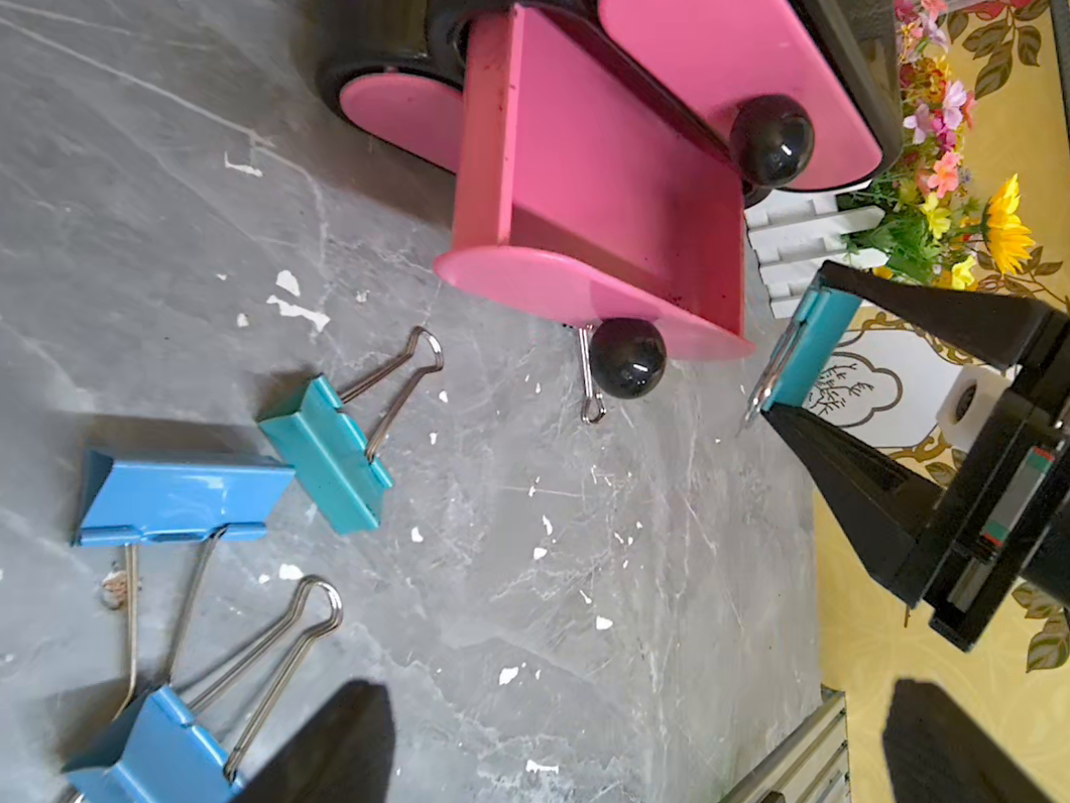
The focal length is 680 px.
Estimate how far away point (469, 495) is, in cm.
30.7
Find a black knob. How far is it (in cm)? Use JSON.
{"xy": [768, 130], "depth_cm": 23.3}
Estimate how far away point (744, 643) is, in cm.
54.1
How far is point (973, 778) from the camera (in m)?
0.072
